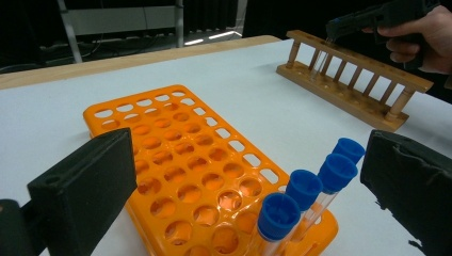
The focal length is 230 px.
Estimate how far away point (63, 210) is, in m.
0.054
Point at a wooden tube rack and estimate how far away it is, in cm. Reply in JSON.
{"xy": [385, 116], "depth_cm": 36.9}
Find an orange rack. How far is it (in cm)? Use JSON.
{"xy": [208, 177], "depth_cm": 19.8}
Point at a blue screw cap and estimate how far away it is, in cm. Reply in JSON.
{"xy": [338, 172], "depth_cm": 11.8}
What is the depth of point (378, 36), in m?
0.344
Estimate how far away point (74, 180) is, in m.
0.056
